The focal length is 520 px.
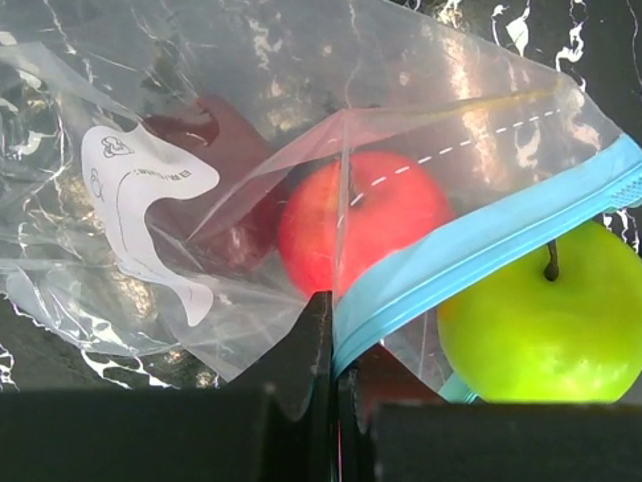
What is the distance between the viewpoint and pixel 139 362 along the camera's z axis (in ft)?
1.028

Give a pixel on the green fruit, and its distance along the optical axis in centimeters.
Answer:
[547, 314], 16.6 centimeters

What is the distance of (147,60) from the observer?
0.269 m

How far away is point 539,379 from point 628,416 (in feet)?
0.474

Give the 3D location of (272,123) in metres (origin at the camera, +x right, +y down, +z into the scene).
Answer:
(-0.027, -0.066, 0.291)

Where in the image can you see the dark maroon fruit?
(203, 154)

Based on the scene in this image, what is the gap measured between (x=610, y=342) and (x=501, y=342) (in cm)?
3.5

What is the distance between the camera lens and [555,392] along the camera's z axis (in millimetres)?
164

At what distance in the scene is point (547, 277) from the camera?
17.4 cm

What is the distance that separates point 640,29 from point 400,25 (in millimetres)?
172

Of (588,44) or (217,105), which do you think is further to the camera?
(588,44)

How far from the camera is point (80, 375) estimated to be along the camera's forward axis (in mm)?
307

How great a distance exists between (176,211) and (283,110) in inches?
3.20

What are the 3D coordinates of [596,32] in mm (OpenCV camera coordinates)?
(178, -135, 323)

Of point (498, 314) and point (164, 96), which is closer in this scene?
point (498, 314)

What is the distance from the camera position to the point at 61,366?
303 millimetres

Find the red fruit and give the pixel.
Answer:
(348,227)

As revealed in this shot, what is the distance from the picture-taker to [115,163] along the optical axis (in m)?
0.272

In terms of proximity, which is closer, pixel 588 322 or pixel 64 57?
pixel 588 322

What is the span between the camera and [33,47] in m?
0.255
